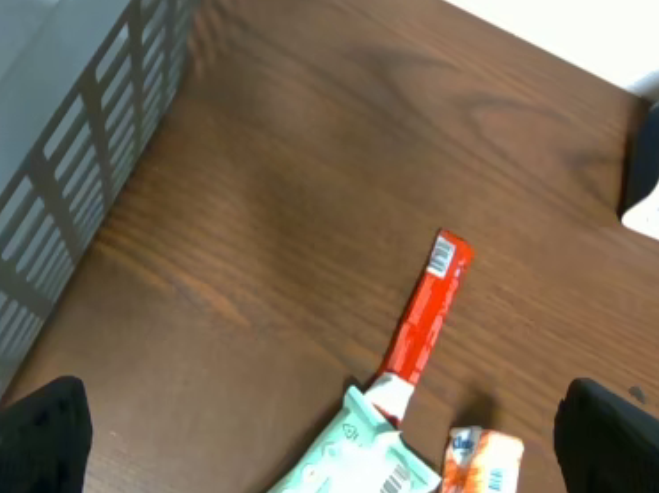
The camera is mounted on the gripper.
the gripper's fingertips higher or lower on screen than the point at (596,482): higher
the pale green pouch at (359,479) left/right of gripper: right
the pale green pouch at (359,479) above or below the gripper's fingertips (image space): below
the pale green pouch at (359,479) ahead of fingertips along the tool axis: 183 mm
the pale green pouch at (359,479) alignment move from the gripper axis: 27 mm right / 247 mm down
